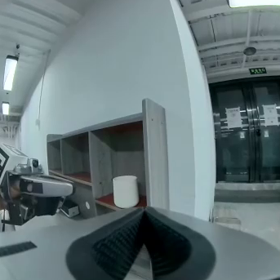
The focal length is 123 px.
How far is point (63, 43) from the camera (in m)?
1.122
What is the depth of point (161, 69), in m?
0.436
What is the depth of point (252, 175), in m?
2.268
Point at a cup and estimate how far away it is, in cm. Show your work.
Pixel: (125, 191)
Endpoints: (112, 192), (137, 191)
Size in pixels = √((137 - 112)² + (192 - 191)²) = 25 px
Physical size ≈ 8.7 cm
Depth = focal length · physical size / size in pixels = 123 · 8.7 / 25 = 42.8 cm
